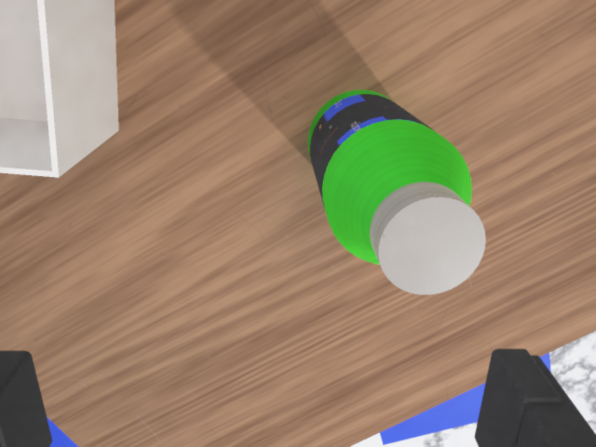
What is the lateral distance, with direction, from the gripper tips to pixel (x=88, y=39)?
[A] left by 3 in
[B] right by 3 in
A
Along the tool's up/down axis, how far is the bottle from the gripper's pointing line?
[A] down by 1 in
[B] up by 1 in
B
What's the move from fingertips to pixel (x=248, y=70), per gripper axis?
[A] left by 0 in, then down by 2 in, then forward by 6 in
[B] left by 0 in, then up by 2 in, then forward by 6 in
B
